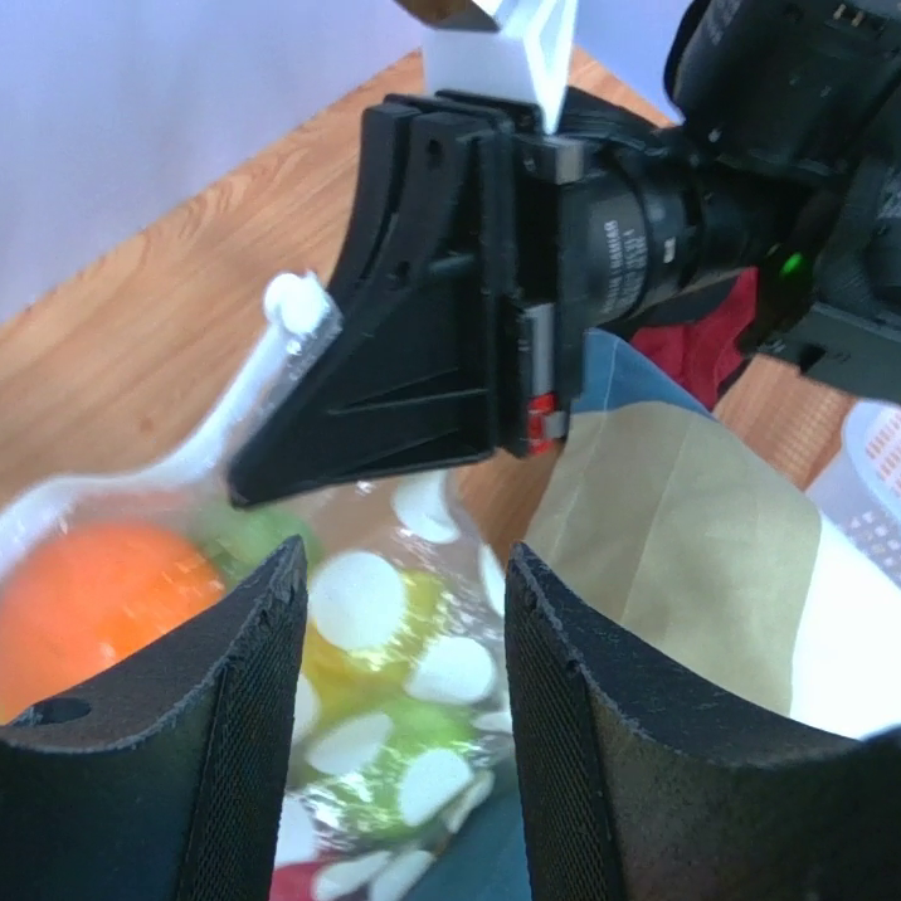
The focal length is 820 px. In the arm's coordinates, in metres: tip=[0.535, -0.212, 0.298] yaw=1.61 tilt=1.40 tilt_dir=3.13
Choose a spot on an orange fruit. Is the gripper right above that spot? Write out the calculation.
Orange fruit: at (115, 580)
Where the gripper would land: (243, 783)
Offset right in the image ~ -0.060 m
Offset up in the image ~ 0.035 m
Image right, in the arm's axes = (cos(yaw), sin(yaw)) = (cos(1.61), sin(1.61)) = (-0.039, 0.999)
Image up, in the arm's axes = (-sin(yaw), cos(yaw)) = (-0.999, -0.039)
Move = offset right * image right + offset up * image up = -0.060 * (-0.039, 0.999) + 0.035 * (-0.999, -0.039) = (-0.033, -0.061) m
New position = tip + move = (0.535, -0.212) + (-0.033, -0.061) = (0.502, -0.273) m
Distance to move = sqrt((-0.033)**2 + (-0.061)**2) = 0.069 m
Lined up (within 0.02 m)? 0.069 >= 0.02, so no
